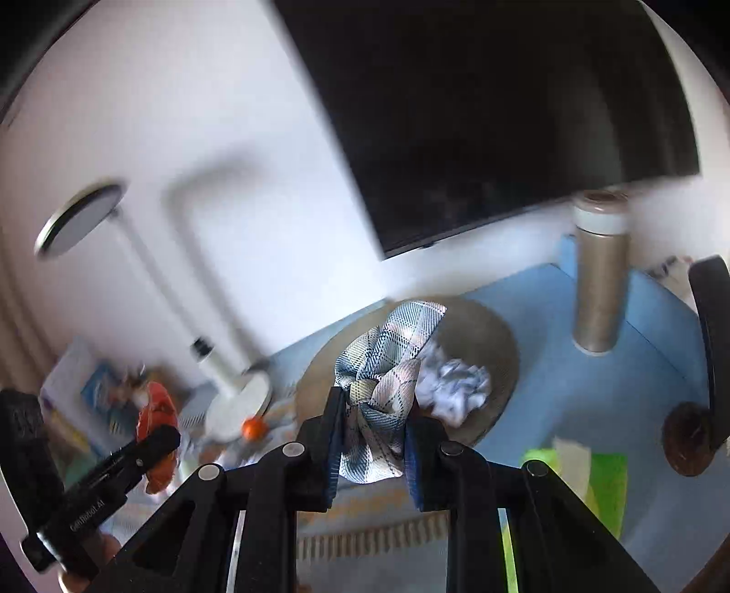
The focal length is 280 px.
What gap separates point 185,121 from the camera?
29.6 centimetres

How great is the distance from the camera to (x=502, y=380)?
0.825 feet

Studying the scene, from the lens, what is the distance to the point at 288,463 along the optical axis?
0.240 ft

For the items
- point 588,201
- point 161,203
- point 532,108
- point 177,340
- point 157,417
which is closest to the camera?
point 157,417

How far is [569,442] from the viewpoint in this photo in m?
0.217

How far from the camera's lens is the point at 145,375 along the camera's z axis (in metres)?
0.488

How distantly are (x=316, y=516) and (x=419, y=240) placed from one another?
1.176 feet

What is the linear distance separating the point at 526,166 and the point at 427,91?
0.528ft

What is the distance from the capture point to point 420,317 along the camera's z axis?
157 mm

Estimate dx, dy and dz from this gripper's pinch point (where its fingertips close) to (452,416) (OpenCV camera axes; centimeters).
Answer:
(8.6, 6.1, 14.1)

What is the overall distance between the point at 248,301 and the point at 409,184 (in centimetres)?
34.5

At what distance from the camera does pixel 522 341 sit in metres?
0.357

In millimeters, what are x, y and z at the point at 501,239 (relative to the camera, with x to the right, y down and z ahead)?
(242, -150, 454)

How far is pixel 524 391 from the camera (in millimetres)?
296

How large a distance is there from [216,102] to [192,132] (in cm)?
6.2

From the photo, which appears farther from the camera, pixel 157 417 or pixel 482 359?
pixel 482 359

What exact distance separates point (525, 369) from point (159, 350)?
71.2cm

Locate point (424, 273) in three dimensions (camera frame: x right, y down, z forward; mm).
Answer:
(99, -86, 482)

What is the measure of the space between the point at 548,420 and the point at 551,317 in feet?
0.600

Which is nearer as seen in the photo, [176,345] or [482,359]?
[482,359]

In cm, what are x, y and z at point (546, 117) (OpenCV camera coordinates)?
(24.2, -27.6, 24.6)

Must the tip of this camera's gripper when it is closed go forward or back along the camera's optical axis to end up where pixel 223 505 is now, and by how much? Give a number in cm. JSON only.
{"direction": "back", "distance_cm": 6.9}

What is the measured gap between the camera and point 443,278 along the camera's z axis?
49.0 cm

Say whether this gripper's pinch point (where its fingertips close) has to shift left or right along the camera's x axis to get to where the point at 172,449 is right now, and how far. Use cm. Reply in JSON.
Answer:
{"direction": "left", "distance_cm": 12.3}

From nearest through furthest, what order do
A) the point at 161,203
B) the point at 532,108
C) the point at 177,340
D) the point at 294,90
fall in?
the point at 532,108, the point at 294,90, the point at 161,203, the point at 177,340

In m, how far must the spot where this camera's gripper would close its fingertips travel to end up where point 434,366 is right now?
0.200

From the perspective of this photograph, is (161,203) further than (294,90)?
Yes
